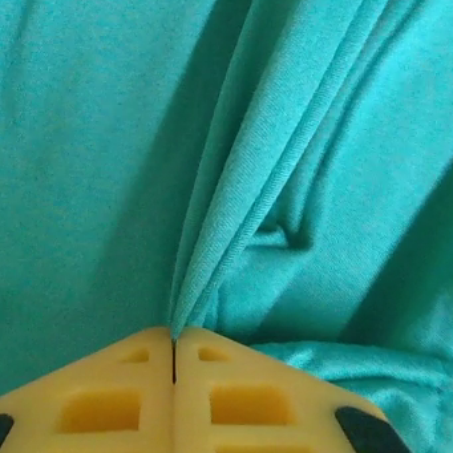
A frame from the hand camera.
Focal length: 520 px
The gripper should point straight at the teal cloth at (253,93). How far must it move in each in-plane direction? 1.7 cm right / 3.6 cm up.
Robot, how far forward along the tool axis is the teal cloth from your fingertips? 3.9 cm.
